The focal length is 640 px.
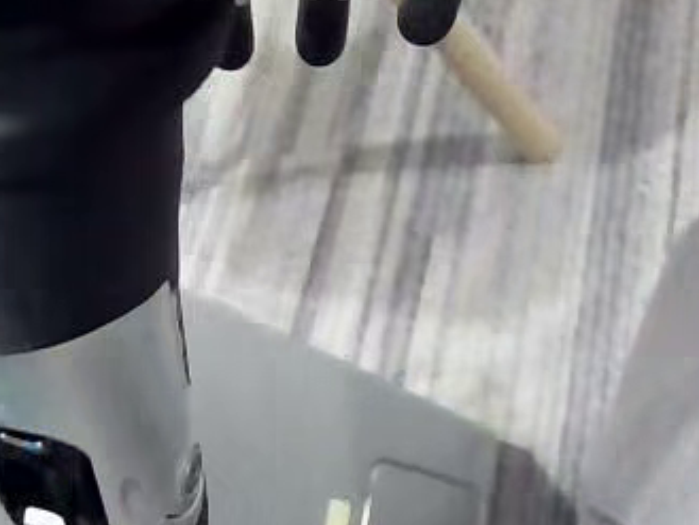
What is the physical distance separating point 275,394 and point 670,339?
0.211 meters

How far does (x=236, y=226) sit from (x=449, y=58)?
28.8cm

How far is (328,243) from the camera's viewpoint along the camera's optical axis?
0.508 metres

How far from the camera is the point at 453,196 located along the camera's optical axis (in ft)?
1.491

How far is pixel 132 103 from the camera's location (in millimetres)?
44

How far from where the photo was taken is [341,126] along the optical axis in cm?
55.2

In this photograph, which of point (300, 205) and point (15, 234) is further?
point (300, 205)

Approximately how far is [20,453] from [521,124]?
388 mm

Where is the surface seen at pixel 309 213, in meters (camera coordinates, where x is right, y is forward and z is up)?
(-0.034, 0.533, 0.041)

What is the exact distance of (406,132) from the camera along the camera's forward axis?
0.504 metres

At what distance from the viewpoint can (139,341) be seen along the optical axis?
0.051 metres

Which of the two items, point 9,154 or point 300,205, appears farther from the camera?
point 300,205

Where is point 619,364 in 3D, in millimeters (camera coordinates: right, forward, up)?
(135, 358, -50)

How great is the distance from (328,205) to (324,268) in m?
0.057

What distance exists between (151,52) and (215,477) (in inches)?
7.23

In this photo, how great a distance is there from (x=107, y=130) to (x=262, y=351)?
18.7 cm

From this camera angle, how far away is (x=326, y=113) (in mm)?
569

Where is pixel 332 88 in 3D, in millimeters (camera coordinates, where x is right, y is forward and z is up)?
(-16, 579, 159)

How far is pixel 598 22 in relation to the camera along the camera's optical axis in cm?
44.2

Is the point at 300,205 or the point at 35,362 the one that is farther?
the point at 300,205

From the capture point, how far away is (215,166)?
0.646 metres
